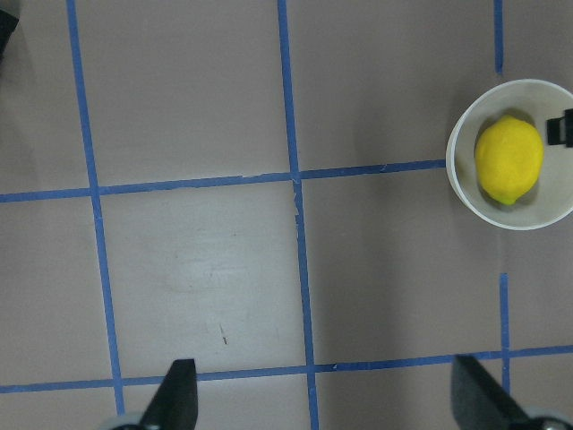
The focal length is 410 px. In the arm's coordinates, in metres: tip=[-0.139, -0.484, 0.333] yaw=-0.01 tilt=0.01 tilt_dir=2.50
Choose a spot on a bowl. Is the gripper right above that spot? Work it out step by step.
Bowl: at (534, 100)
Where the gripper would land: (302, 236)
Error right in the image ≈ 0.246 m
Error up in the image ≈ 0.149 m
Image right, in the arm's axes = (cos(yaw), sin(yaw)) = (cos(-0.01), sin(-0.01)) = (1.000, -0.010)
Image up, in the arm's axes = (-sin(yaw), cos(yaw)) = (0.010, 1.000)
Move = error right × image right + error up × image up = 0.246 × (1.000, -0.010) + 0.149 × (0.010, 1.000) = (0.247, 0.147) m
New position = tip + move = (-0.139, -0.484) + (0.247, 0.147) = (0.108, -0.337) m
Distance to move = √(0.247² + 0.147²) = 0.287 m
Lined up (within 0.02 m)? 0.287 ≥ 0.02, so no
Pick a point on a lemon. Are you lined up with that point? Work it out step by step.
Lemon: at (510, 147)
Where the gripper would land: (302, 236)
Error right in the image ≈ 0.215 m
Error up in the image ≈ 0.100 m
Image right, in the arm's axes = (cos(yaw), sin(yaw)) = (cos(-0.01), sin(-0.01)) = (1.000, -0.010)
Image up, in the arm's axes = (-sin(yaw), cos(yaw)) = (0.010, 1.000)
Move = error right × image right + error up × image up = 0.215 × (1.000, -0.010) + 0.100 × (0.010, 1.000) = (0.216, 0.098) m
New position = tip + move = (-0.139, -0.484) + (0.216, 0.098) = (0.077, -0.386) m
Distance to move = √(0.216² + 0.098²) = 0.237 m
Lined up (within 0.02 m)? 0.237 ≥ 0.02, so no
